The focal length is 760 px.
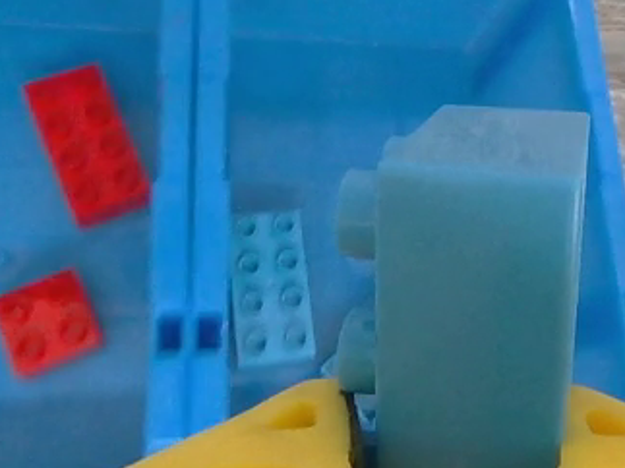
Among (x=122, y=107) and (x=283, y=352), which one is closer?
(x=283, y=352)

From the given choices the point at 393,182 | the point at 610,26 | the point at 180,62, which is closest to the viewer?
the point at 393,182

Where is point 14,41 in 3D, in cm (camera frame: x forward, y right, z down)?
(36.2, -13.4, -8.8)

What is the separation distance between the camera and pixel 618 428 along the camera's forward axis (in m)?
0.077

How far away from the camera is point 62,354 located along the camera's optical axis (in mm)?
314

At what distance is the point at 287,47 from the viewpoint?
0.378m

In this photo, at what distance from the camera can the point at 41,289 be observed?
1.048 ft

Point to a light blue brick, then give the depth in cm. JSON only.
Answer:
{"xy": [480, 302], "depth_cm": 6.9}

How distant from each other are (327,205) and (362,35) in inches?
3.50

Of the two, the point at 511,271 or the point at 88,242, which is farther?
the point at 88,242

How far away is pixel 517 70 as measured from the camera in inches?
13.28

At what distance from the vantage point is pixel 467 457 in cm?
7.4

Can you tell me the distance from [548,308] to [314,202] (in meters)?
0.296

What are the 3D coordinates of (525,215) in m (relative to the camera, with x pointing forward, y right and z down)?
(0.065, 0.019, -0.002)

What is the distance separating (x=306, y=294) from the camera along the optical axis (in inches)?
13.00

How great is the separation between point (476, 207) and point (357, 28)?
32.0 cm

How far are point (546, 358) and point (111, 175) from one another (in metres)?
0.287

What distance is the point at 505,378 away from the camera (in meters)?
0.071
